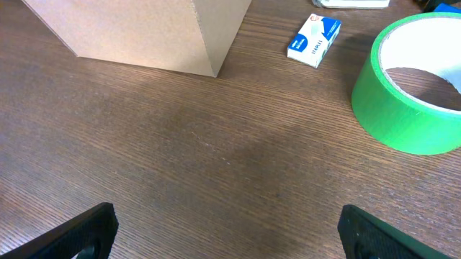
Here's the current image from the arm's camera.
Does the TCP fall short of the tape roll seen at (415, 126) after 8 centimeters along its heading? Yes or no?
no

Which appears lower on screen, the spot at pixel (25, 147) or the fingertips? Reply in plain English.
In the picture, the fingertips appear lower than the spot at pixel (25, 147).

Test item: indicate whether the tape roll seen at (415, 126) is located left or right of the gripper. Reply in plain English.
Right, judging by the image.

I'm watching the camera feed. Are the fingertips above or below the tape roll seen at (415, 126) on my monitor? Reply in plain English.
In the picture, the fingertips are below the tape roll seen at (415, 126).

